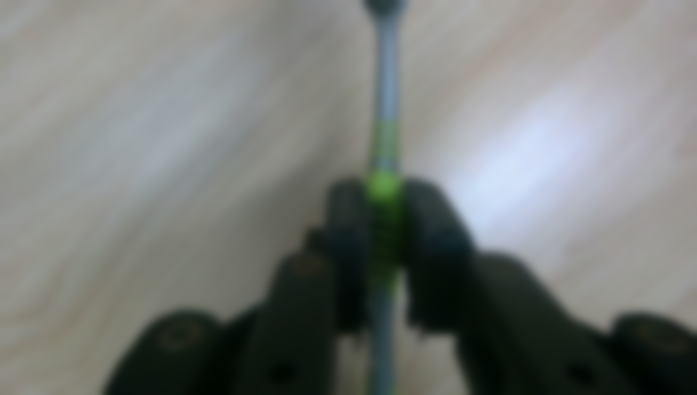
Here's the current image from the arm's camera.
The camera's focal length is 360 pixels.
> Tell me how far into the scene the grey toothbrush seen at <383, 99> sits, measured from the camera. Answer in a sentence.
The grey toothbrush seen at <383, 99> has a depth from the camera of 91 mm.
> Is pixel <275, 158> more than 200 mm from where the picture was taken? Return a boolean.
False
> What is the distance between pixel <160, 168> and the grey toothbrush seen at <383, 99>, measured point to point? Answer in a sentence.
Measured in 3D, the distance from pixel <160, 168> to the grey toothbrush seen at <383, 99> is 92 mm.
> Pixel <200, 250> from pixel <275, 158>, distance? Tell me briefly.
The distance separating pixel <200, 250> and pixel <275, 158> is roughly 46 mm.
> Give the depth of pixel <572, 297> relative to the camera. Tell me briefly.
Pixel <572, 297> has a depth from the camera of 143 mm.
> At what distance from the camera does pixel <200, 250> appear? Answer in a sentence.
The distance from the camera to pixel <200, 250> comes out to 137 mm.
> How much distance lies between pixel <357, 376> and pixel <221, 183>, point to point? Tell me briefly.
The estimated distance from pixel <221, 183> to pixel <357, 376> is 90 mm.
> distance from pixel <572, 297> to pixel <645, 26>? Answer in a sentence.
A string stretched from pixel <572, 297> to pixel <645, 26> would measure 109 mm.
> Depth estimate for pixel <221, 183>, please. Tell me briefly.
Along the camera's viewing axis, pixel <221, 183> is 136 mm out.
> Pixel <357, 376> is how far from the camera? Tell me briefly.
The distance between the lens and pixel <357, 376> is 137 mm.
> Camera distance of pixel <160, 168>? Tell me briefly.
The distance from the camera to pixel <160, 168> is 135 mm.
